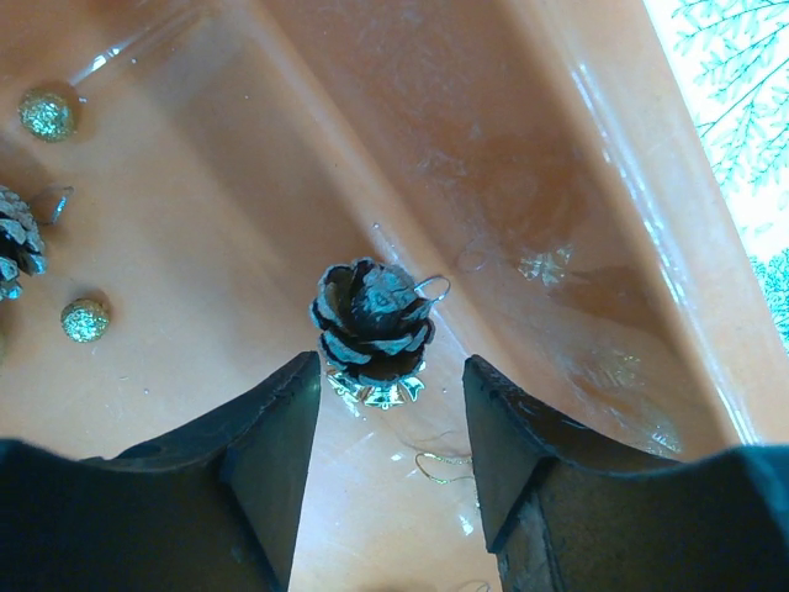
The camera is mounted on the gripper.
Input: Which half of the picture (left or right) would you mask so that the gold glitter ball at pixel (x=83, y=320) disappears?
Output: left
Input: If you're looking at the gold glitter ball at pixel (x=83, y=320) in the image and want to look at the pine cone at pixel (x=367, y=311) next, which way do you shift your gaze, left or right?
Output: right
